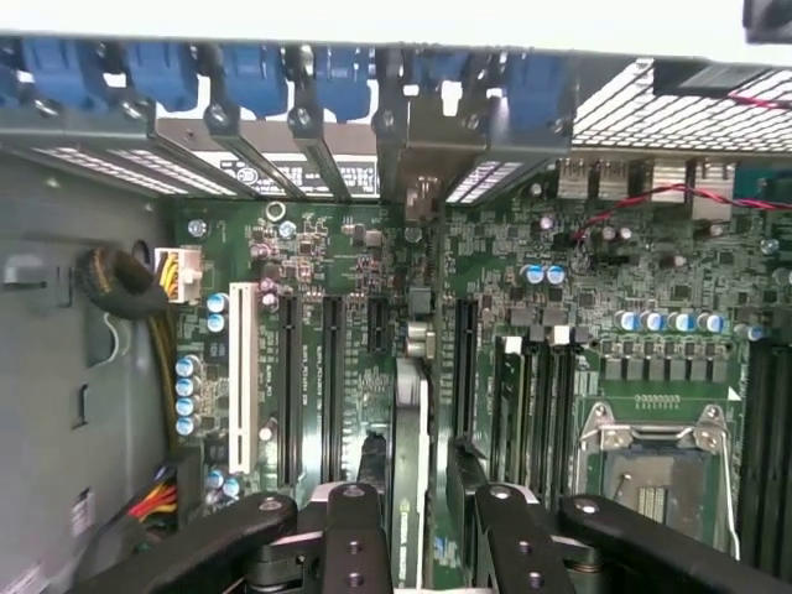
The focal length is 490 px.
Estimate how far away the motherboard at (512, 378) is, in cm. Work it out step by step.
True size ≈ 26.8 cm
Opposite edges: (184, 404), (747, 360)
Size in the image = √((747 − 184)² + (404 − 360)²) = 565 px
Depth = focal length × true size ÷ size in the image = 490 × 26.8 ÷ 565 = 23.2 cm
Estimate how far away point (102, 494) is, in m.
0.183
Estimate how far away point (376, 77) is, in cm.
11.1
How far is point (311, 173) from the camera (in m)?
0.166
